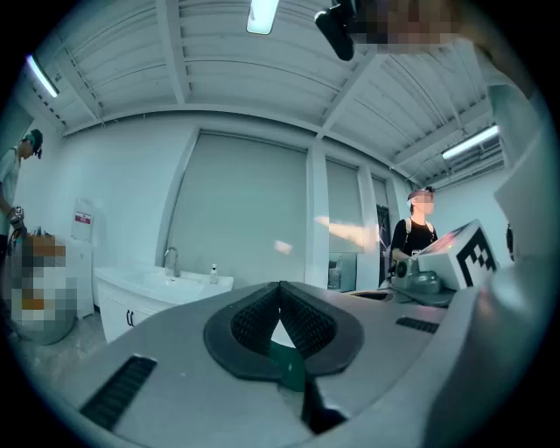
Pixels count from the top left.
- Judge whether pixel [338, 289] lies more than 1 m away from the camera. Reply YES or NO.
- YES
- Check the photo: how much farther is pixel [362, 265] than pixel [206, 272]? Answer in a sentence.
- Depth difference is 0.57 m.
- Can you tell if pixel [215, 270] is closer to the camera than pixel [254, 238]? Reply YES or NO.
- YES
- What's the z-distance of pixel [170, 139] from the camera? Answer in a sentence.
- It's about 1.13 m away.
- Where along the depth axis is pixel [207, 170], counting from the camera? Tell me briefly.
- 1.34 m from the camera.
